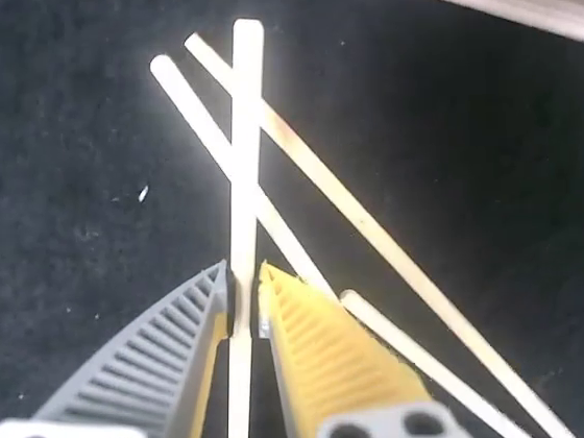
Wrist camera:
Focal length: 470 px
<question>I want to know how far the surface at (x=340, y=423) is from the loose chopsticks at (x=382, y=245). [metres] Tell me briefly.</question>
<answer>Around 0.081 m.</answer>
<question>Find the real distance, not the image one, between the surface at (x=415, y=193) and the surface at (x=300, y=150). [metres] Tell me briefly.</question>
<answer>Close to 0.039 m.</answer>
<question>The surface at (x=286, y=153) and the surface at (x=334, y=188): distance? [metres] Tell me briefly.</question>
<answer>About 0.018 m, straight-line.</answer>
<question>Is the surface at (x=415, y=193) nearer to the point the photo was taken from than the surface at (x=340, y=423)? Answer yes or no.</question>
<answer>No</answer>
